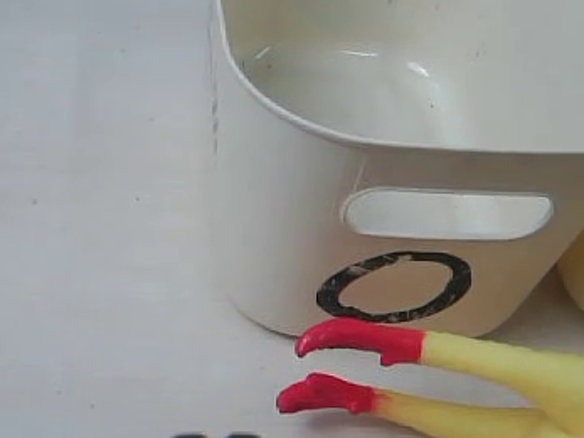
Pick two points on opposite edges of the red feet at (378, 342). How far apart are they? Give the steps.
True size: about 4.5 cm
Edge pixels: (301, 335), (422, 347)
Size in the image = sqrt((422 - 301)^2 + (347 - 335)^2) = 122 px
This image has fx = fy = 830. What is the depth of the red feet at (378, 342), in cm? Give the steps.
Depth = focal length * true size / size in the image = 830 * 4.5 / 122 = 30.6 cm
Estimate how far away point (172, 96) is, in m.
0.50
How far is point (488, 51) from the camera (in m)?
0.47
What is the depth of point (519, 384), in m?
0.31
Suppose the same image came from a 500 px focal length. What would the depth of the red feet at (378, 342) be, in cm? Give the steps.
Depth = focal length * true size / size in the image = 500 * 4.5 / 122 = 18.4 cm
